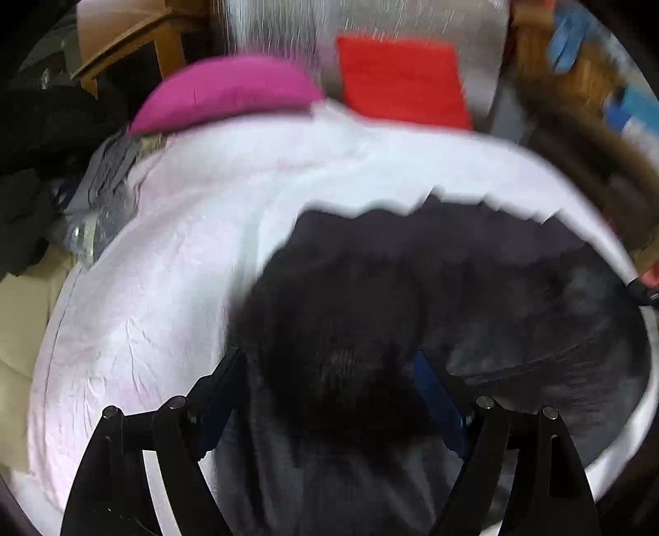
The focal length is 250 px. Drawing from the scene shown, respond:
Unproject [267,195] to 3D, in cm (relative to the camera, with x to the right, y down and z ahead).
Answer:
(-9.1, -13.0, 35.6)

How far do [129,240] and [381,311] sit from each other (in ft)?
1.339

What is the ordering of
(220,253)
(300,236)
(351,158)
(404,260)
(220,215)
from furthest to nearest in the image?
(351,158) > (220,215) > (220,253) > (300,236) > (404,260)

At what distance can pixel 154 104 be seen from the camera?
0.302 m

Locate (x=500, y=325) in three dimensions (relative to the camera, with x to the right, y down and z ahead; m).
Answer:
(0.123, 0.030, 0.149)

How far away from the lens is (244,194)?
0.360 m

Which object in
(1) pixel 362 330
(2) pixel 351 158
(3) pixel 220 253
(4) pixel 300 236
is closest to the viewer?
(1) pixel 362 330

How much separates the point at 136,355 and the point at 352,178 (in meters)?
0.381

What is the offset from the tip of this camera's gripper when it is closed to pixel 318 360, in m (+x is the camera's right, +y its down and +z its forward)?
(-0.006, 0.015, 0.024)

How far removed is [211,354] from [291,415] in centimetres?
10.8

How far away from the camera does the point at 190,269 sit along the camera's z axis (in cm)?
26.4

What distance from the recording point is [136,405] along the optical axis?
0.558ft

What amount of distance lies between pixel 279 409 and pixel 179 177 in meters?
0.455

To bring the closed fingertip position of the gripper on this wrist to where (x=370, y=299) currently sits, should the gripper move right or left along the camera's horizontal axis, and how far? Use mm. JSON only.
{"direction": "right", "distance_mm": 31}

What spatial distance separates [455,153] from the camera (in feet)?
1.421

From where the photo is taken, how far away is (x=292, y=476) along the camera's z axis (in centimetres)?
11.3

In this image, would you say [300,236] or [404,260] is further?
[300,236]

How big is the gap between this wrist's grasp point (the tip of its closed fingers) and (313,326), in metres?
0.041

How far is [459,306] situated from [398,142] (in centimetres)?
41.8

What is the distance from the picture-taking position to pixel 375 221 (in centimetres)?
24.2

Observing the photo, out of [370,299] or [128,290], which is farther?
[128,290]

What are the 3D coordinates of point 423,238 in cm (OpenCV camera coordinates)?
(8.8, -4.1, 22.0)

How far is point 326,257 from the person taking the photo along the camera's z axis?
8.36 inches

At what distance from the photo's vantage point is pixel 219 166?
0.397m

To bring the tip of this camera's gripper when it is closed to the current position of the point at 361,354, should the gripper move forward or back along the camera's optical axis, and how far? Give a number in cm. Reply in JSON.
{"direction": "forward", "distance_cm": 2.4}

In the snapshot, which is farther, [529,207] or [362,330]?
[529,207]

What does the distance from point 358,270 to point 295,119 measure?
35.9 cm
